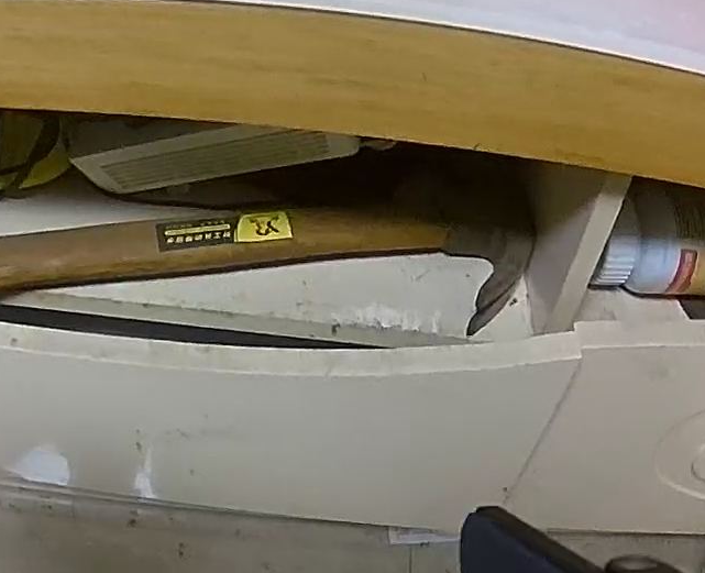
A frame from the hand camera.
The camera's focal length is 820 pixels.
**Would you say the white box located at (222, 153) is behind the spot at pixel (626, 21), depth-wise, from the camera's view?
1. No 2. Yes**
2. Yes

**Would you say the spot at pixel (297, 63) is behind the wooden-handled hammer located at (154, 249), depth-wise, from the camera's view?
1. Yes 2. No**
2. No

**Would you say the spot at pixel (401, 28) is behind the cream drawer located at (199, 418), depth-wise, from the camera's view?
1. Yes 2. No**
2. No

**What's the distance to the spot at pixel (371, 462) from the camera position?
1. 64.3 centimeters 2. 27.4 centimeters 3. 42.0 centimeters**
3. 42.0 centimeters

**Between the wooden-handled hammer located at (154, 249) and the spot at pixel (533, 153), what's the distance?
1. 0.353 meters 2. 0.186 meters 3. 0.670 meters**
2. 0.186 meters

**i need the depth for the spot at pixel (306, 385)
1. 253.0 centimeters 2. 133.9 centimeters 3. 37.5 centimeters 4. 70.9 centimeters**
3. 37.5 centimeters

